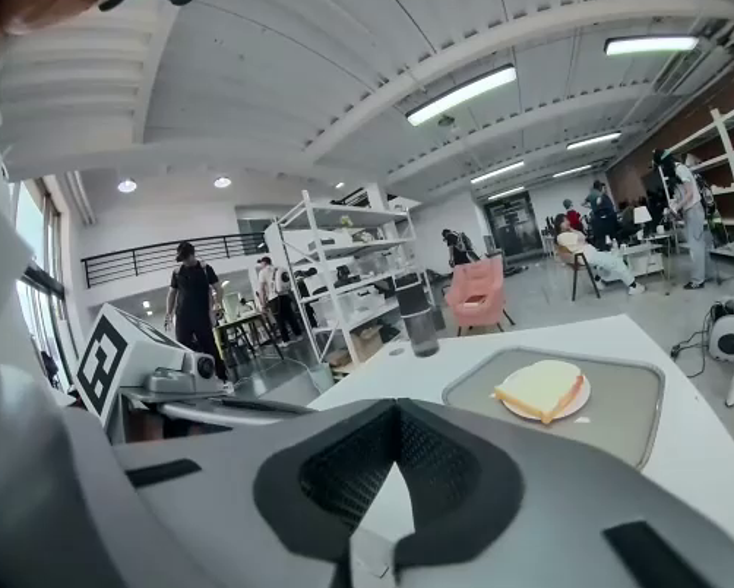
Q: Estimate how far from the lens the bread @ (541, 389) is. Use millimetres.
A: 275 millimetres
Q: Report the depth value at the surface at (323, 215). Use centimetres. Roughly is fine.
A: 239 centimetres
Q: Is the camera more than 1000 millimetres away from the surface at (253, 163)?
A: Yes
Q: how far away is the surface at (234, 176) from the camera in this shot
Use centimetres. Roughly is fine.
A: 589 centimetres
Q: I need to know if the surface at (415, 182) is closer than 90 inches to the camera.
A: No
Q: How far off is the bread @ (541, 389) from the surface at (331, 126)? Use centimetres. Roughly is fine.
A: 306 centimetres
